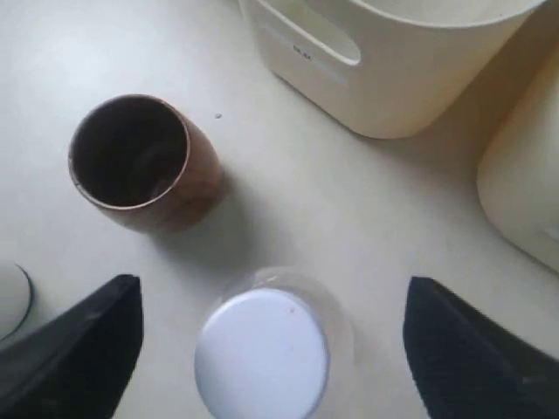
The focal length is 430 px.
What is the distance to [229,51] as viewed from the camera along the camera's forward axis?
0.323 meters

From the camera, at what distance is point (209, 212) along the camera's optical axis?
292 millimetres

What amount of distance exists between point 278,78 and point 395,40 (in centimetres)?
15.2

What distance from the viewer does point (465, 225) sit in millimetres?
273

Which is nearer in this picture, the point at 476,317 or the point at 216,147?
the point at 476,317

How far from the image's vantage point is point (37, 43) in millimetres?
342

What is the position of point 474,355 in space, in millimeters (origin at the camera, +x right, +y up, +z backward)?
(38, -32, -85)

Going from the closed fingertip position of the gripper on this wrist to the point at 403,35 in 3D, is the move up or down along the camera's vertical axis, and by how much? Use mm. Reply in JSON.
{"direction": "up", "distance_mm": 91}

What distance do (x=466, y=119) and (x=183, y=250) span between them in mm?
209

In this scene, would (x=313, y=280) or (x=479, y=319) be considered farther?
(x=313, y=280)

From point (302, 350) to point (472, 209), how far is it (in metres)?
0.201

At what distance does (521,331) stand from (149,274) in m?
0.231

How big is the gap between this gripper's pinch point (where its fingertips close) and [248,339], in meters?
0.012

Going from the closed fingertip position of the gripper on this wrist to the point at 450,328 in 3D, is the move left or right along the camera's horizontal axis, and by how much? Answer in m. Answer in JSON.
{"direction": "right", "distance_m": 0.038}

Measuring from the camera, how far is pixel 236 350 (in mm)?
115

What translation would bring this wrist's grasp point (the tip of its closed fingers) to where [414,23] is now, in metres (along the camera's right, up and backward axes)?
(0.050, 0.093, -0.037)

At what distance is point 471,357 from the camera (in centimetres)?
8.6

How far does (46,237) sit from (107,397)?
23.5 cm

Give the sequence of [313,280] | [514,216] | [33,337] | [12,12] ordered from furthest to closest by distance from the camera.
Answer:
[12,12] > [313,280] > [514,216] > [33,337]

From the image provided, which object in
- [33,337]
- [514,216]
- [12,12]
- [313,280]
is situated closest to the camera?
[33,337]

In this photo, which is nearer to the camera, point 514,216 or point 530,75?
point 514,216

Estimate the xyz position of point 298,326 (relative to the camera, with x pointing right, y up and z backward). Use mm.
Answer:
(5, -36, -115)

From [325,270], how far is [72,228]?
0.176 metres

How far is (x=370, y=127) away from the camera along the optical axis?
0.269 m

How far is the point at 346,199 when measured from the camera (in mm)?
285

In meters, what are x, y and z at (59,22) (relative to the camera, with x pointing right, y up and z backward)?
(-0.173, 0.134, -0.345)

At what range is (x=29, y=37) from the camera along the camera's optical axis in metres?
0.344
